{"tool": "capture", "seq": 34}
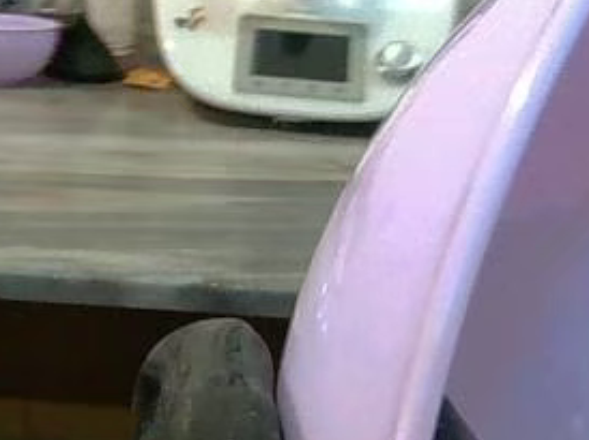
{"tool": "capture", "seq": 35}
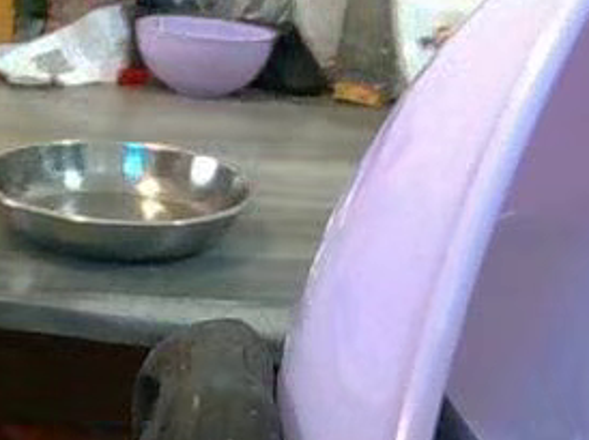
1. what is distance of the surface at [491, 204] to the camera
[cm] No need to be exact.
6 cm
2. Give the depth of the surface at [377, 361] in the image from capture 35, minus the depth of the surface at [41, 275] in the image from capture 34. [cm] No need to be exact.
-38 cm
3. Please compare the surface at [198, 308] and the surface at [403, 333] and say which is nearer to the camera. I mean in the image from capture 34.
The surface at [403, 333]
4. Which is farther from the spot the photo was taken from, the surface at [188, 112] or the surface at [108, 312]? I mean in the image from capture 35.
The surface at [188, 112]
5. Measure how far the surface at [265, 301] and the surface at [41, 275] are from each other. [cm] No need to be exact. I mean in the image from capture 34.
12 cm
